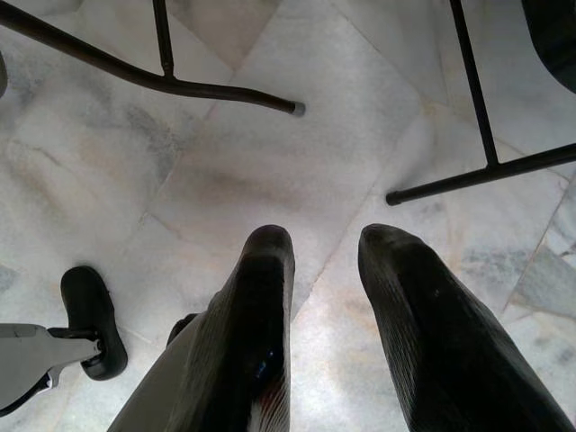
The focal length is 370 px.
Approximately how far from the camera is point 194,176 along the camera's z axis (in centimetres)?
65.8

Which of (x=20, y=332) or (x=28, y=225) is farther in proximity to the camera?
(x=28, y=225)

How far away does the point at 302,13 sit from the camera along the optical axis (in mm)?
690

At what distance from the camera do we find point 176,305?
640 mm

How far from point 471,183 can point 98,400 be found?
0.71 metres

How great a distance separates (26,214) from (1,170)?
0.09 m

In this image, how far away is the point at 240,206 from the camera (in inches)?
25.86

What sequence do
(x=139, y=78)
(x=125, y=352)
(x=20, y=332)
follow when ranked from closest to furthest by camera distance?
(x=20, y=332) → (x=139, y=78) → (x=125, y=352)

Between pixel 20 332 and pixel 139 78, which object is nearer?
pixel 20 332

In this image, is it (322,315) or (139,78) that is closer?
(139,78)

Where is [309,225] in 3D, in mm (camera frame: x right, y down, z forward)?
(38, 22, 660)

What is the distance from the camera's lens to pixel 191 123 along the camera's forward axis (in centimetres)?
66.4

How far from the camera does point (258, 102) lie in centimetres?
59.8

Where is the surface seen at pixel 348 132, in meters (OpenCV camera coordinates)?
(0.113, -0.150, 0.675)

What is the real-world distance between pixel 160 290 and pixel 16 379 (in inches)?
9.99

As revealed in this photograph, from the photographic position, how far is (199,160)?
0.66 meters

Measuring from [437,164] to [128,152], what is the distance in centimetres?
57.0

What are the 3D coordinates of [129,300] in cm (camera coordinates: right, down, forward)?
(-27.9, 15.2, 63.8)

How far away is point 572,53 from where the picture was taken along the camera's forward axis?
282 millimetres

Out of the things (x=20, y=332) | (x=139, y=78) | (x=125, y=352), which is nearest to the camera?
(x=20, y=332)

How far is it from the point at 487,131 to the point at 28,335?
63.9 cm

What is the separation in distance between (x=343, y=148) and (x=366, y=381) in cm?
42.0

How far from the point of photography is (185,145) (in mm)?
661
